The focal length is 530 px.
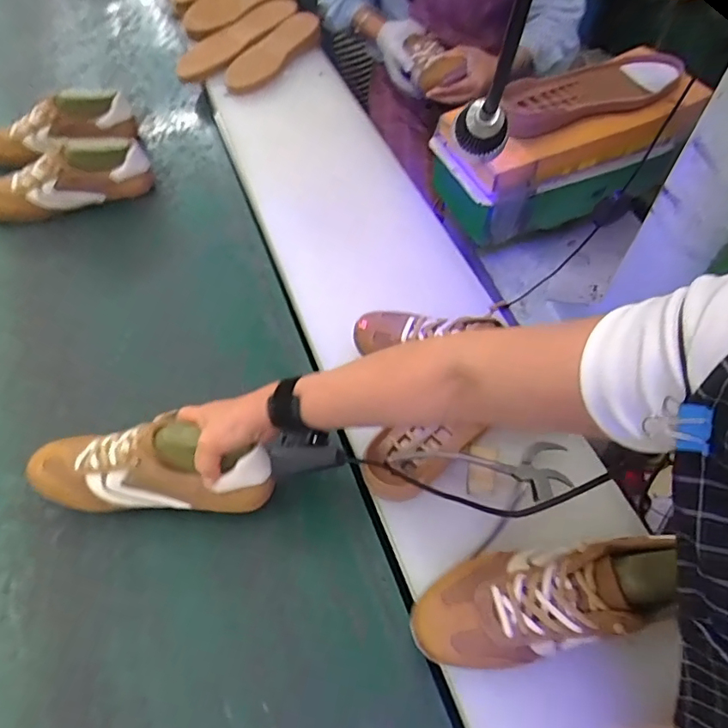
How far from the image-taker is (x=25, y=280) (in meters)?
0.836

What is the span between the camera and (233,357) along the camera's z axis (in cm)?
74.4

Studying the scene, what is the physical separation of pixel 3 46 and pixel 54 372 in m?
1.006

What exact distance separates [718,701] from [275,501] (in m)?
0.426

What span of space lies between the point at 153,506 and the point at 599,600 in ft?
1.475

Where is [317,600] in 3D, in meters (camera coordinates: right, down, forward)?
(-0.052, 0.261, 0.585)

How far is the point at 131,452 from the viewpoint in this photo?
54.3cm

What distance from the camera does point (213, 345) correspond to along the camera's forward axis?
2.496 ft

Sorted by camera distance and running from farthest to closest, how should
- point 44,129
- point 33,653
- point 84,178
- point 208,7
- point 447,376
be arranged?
1. point 208,7
2. point 44,129
3. point 84,178
4. point 33,653
5. point 447,376

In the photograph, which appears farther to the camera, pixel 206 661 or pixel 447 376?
pixel 206 661

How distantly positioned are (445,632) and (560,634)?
0.096m

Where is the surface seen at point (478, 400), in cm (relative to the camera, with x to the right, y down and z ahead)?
(9.2, 2.9, 42.5)

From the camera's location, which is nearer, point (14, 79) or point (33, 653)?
point (33, 653)

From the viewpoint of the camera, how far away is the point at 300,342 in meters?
0.716

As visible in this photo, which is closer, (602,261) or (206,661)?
(206,661)

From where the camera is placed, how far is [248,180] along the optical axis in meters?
0.897

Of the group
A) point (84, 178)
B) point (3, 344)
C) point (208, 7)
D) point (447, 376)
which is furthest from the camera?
point (208, 7)

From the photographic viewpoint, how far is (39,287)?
2.704ft

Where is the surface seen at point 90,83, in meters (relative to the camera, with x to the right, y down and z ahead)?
(-0.599, -0.614, 1.163)

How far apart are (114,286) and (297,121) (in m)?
0.406

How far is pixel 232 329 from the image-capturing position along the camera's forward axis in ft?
2.513

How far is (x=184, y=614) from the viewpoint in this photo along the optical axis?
56.6cm

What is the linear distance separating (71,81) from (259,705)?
126.0 centimetres
